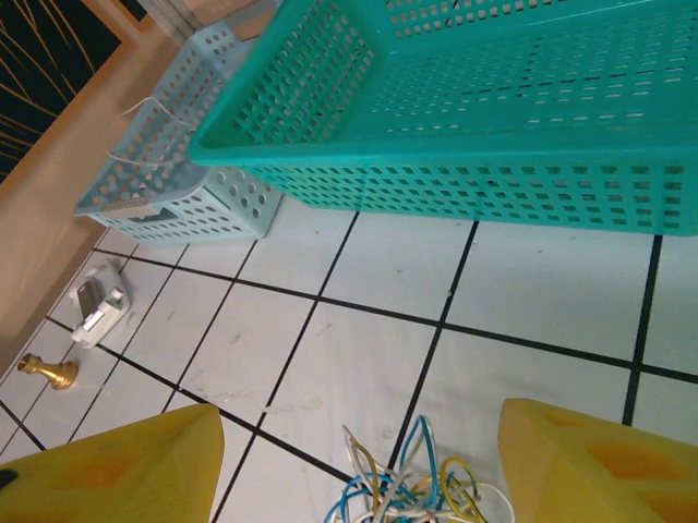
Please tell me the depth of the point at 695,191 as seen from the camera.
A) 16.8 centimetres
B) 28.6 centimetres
A)
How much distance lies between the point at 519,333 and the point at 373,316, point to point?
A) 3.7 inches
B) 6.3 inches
A)
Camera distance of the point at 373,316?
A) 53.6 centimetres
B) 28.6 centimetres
B)
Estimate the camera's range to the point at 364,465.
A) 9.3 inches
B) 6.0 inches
A)
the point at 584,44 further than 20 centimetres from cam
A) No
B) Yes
B)
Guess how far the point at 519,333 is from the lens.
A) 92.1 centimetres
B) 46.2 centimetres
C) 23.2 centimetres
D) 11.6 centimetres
C)
